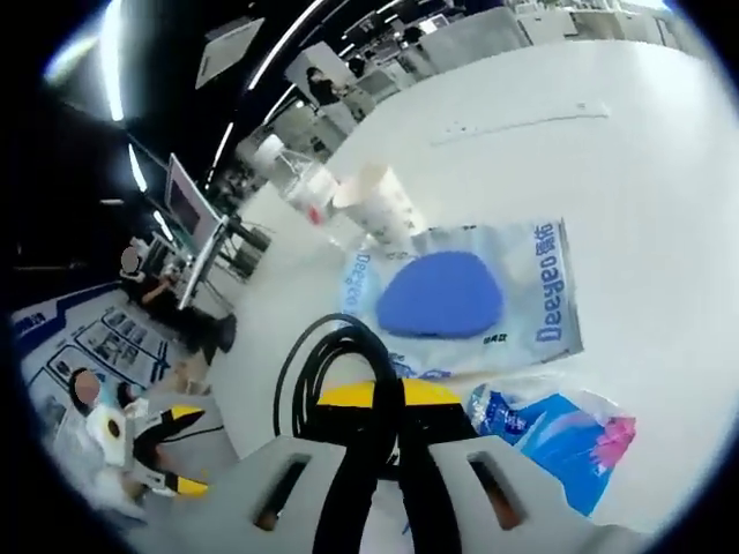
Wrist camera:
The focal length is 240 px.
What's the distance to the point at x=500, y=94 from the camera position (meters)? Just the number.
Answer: 0.338
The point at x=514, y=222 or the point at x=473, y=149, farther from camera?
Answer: point at x=473, y=149
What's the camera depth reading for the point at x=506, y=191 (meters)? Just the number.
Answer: 0.216
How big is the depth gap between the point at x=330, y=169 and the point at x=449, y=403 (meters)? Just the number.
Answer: 0.582
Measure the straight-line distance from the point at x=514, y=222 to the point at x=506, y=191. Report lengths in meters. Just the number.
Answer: 0.045
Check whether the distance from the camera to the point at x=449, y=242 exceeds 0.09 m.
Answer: yes
